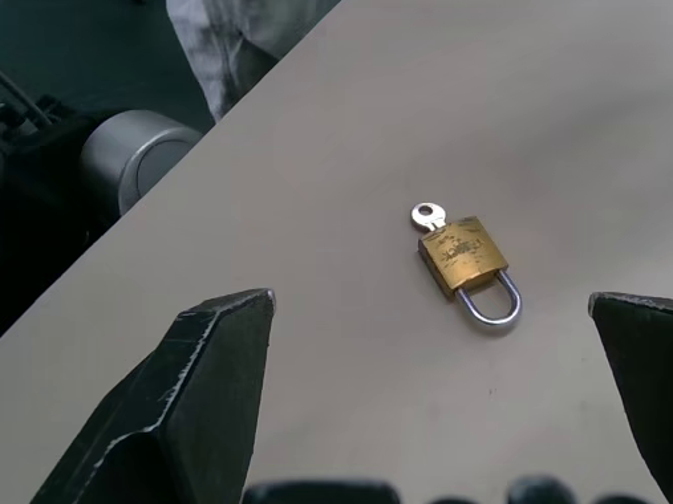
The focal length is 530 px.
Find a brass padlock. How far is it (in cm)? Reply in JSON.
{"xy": [458, 252], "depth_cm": 17.3}
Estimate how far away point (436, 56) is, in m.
0.24
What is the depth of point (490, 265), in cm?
17.2
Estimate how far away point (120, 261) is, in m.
0.17
